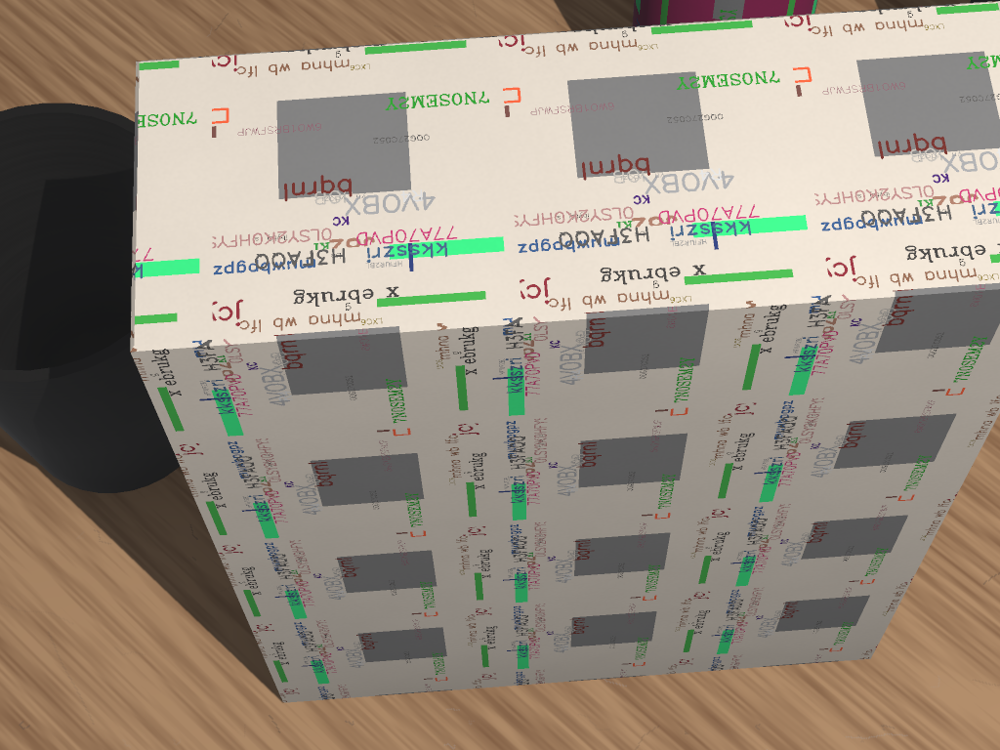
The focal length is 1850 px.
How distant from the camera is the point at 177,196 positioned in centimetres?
32.7

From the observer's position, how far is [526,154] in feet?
1.082

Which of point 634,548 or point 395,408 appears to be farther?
point 634,548

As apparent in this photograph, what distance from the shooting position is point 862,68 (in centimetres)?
33.6

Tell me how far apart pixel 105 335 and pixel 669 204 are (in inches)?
10.62

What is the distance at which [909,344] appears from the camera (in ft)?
1.093

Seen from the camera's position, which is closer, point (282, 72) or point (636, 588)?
point (282, 72)

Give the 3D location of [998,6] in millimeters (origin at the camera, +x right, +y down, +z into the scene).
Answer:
(92, -68, 342)

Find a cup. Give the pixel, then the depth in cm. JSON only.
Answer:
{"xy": [72, 300], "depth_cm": 53.7}

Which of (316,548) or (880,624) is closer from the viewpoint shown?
(316,548)

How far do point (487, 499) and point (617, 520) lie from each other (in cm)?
3.3

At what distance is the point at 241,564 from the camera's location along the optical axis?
40.8cm

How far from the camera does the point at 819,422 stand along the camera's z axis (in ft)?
1.185

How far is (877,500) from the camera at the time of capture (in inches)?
15.76

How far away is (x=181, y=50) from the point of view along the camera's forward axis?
1.971ft

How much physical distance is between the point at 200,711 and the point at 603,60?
0.799ft

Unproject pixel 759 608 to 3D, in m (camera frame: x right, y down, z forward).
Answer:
(0.064, 0.058, 0.460)

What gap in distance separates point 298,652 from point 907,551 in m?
0.152
